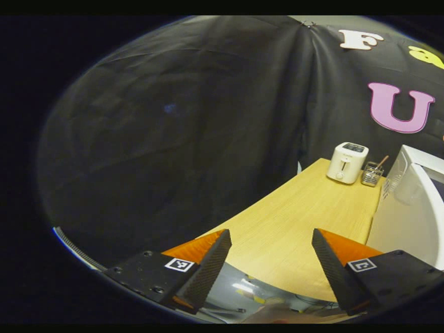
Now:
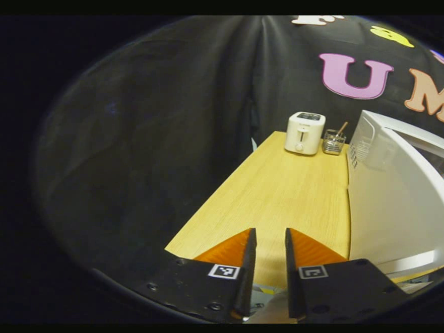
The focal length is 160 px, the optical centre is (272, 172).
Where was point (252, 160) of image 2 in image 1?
[294, 181]
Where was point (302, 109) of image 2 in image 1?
[348, 139]
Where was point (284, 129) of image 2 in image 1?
[329, 157]
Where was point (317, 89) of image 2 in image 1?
[365, 121]
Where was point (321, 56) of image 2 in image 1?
[370, 85]
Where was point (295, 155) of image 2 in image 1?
[334, 182]
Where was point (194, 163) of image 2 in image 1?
[242, 174]
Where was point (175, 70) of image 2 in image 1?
[238, 89]
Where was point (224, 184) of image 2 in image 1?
[265, 196]
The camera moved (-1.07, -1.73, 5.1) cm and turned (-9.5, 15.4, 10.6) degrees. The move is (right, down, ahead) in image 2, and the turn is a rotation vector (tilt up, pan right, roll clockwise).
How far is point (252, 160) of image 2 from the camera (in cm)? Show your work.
Same point in image 1: (294, 181)
Lens distortion: small
With the camera's turn undone = (294, 181) rotated by (9.5, -15.4, -10.6) degrees = (250, 154)
Shift in y = 154 - 160 = -6 px, too small to triangulate
Depth by eye ~ 54.0 cm
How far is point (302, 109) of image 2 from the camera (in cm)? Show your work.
Same point in image 1: (348, 139)
Lens distortion: too large to triangulate
Depth by eye ~ 67.6 cm
